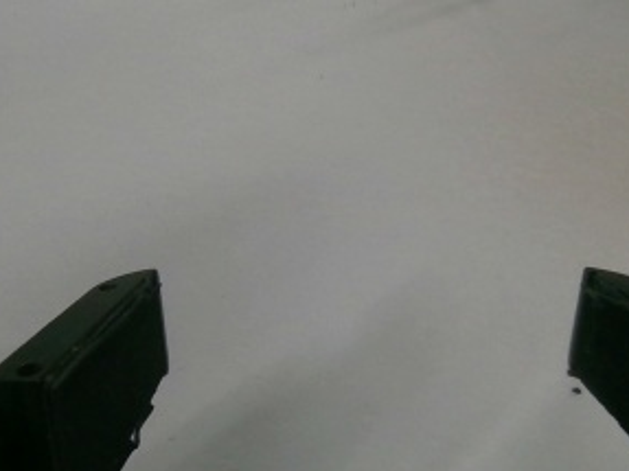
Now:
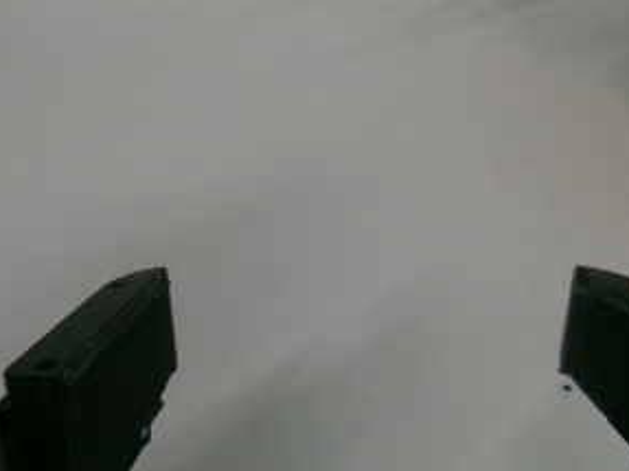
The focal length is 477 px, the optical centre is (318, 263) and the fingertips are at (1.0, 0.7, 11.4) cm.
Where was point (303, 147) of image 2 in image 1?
[288, 144]
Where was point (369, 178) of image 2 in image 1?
[355, 175]
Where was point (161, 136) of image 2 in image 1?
[144, 134]
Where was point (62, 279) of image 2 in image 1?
[49, 282]
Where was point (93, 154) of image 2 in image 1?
[75, 153]
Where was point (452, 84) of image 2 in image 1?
[431, 78]
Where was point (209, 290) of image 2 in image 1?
[201, 291]
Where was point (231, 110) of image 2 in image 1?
[213, 106]
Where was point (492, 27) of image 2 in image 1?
[458, 21]
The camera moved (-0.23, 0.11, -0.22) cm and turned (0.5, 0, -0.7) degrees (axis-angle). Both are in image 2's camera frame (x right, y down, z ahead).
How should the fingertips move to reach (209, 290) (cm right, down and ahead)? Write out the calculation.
In image 1: (201, 291)
Lens distortion: small
Without the rotation = (201, 291) rotated by (-0.5, 0, 0.7) degrees = (201, 294)
Parallax in x = 201 - 209 = -8 px, too small to triangulate
Estimated depth ≈ 15.7 cm
Right of the camera = (x - centre x) · depth / focal length = (209 - 318) · 15.7 / 477 = -3.6 cm
Down from the camera = (y - centre y) · depth / focal length = (290 - 263) · 15.7 / 477 = 0.9 cm
From the fingertips = (right, down, depth) - fingertips = (-3.6, 0.9, 15.7) - (1.0, 0.7, 11.4) = (-4.6, 0.2, 4.3) cm
Between the fingers? no
